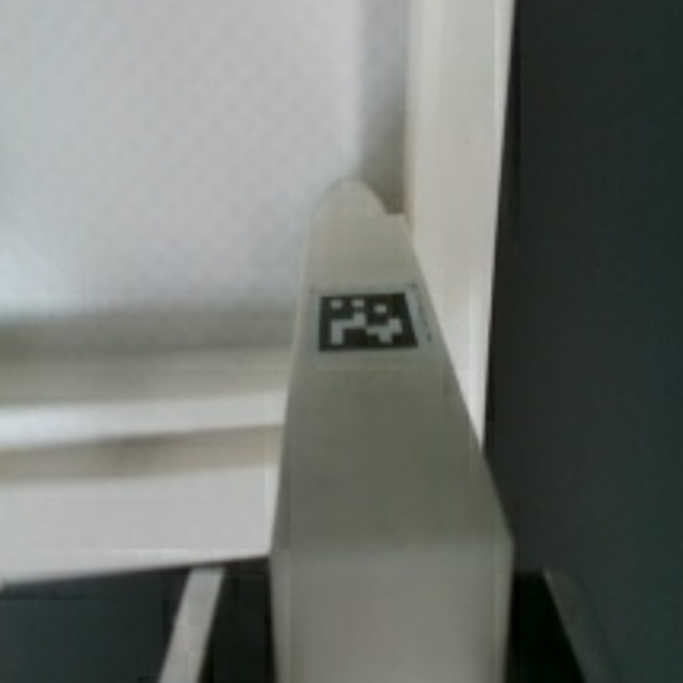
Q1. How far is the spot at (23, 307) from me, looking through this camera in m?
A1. 0.186

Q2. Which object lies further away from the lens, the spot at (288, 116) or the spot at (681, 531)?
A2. spot at (681, 531)

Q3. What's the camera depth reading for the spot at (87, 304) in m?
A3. 0.187

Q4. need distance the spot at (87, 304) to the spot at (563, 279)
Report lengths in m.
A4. 0.181

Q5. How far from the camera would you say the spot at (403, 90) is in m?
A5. 0.177

